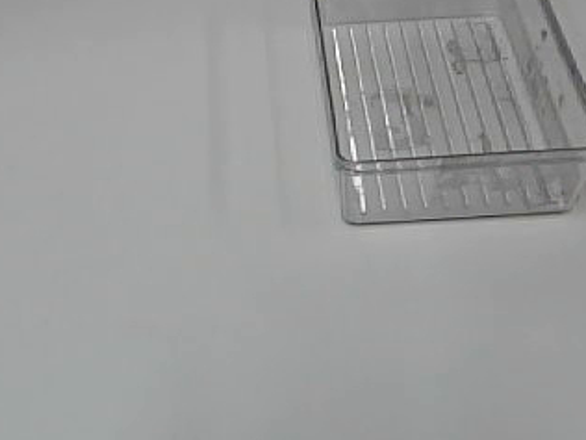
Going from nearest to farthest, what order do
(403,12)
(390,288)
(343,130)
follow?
(390,288), (343,130), (403,12)

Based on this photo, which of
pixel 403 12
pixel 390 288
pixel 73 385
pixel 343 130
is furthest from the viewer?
pixel 403 12

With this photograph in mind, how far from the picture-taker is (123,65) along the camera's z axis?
1.850 feet

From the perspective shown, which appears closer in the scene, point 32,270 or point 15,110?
point 32,270

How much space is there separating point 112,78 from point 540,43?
0.825 feet

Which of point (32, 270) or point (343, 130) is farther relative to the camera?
point (343, 130)

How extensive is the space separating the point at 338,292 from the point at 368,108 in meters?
0.14

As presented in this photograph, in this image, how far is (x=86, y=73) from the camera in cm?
56.0

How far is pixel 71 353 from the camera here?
16.59 inches

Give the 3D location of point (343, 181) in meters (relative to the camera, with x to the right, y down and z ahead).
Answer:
(0.026, -0.020, 0.468)

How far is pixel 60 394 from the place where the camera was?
40.7 cm

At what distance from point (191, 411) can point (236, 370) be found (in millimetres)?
29

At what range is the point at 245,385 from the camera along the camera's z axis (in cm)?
41.1

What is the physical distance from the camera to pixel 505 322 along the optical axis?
0.43 meters

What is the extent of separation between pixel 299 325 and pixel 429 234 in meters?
0.09

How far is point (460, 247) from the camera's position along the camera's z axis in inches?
18.36

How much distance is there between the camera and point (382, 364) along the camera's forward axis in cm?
41.9

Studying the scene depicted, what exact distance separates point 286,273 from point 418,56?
0.624ft

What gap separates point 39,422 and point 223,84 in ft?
0.79

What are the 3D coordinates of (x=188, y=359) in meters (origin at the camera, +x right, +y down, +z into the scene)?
(-0.049, 0.064, 0.420)

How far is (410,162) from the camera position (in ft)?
1.48

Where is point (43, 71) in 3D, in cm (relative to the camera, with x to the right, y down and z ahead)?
(-15.3, -9.1, 56.1)

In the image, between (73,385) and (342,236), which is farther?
(342,236)
